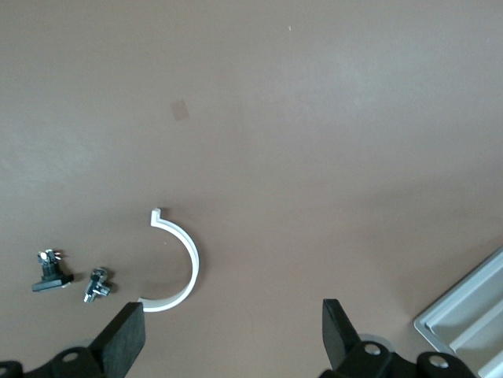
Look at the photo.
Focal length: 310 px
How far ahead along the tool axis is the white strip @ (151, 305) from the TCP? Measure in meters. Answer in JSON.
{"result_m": 0.351}
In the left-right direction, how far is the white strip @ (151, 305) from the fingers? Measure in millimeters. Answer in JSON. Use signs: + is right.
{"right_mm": -169}
